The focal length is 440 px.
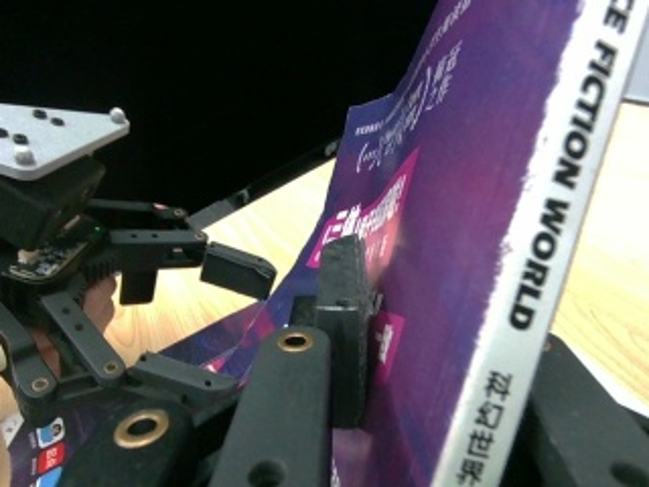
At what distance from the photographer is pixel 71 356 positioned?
0.179m

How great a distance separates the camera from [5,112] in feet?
0.634

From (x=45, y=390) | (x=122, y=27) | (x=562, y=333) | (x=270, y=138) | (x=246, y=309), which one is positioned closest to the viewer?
(x=45, y=390)

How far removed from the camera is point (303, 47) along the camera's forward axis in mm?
1380

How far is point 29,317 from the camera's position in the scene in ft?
0.630

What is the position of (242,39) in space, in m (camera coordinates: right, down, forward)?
(-0.231, -0.579, 1.259)

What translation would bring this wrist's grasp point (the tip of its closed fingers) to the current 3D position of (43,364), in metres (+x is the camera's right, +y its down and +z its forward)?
(-0.120, 0.039, 0.058)

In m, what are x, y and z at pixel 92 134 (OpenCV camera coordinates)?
(-0.110, -0.051, 0.214)

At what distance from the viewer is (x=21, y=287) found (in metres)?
0.190

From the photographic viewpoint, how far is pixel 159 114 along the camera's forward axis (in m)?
1.224

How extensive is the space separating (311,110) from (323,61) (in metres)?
0.161

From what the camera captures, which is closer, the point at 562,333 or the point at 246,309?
the point at 562,333

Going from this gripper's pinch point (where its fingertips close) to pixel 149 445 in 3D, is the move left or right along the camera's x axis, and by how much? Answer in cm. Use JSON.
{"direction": "left", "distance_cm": 3.6}

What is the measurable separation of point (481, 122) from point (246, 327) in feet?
0.839

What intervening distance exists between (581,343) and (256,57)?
1.285 m

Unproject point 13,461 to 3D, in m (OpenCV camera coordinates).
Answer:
(-0.177, 0.124, 0.259)

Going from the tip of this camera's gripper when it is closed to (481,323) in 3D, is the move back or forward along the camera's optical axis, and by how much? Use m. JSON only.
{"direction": "back", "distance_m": 0.062}

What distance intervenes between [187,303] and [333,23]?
1302 millimetres

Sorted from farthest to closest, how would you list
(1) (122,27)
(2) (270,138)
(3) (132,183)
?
1. (2) (270,138)
2. (3) (132,183)
3. (1) (122,27)

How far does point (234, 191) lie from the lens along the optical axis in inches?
58.35

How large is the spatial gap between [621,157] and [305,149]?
130.1 centimetres

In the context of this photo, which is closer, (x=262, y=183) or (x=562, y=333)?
(x=562, y=333)

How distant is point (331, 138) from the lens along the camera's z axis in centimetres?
161.6

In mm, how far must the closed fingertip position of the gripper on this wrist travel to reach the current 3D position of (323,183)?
313

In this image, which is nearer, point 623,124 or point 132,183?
point 623,124

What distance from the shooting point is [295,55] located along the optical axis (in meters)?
1.380

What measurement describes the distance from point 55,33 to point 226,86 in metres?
0.425
